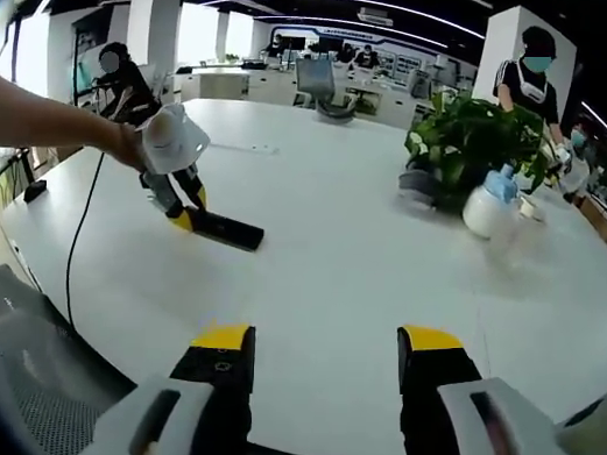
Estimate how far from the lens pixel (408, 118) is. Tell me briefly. 7.8 feet, roughly.
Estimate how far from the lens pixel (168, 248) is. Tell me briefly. 1.1 feet, roughly.
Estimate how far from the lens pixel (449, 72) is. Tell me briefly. 12.2 feet, roughly.
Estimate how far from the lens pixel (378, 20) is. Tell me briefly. 12.5 feet, roughly.
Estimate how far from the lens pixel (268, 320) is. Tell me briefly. 0.9 feet, roughly.
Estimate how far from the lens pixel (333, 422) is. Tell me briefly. 0.6 feet, roughly.
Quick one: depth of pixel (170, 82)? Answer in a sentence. I'd estimate 9.9 feet.
